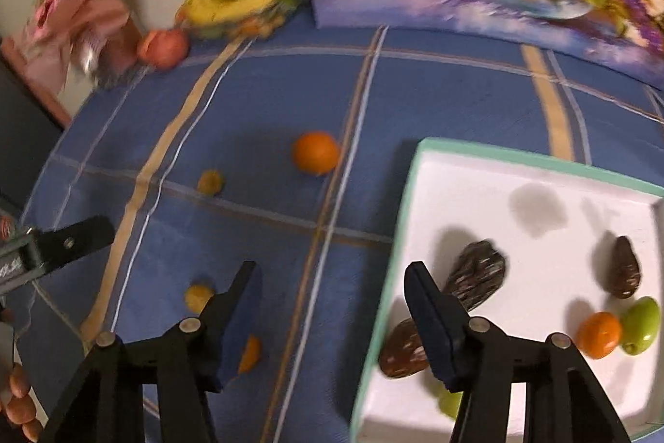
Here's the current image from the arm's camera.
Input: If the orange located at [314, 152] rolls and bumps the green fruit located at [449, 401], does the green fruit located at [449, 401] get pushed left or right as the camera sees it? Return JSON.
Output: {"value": "right"}
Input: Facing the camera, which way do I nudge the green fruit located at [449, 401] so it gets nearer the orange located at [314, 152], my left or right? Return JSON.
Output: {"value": "right"}
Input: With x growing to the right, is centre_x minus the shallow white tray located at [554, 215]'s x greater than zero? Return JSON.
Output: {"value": "no"}
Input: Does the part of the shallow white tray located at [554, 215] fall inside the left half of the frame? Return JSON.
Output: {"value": "no"}
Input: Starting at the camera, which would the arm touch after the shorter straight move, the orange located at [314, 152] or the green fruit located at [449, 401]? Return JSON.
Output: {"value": "the green fruit"}
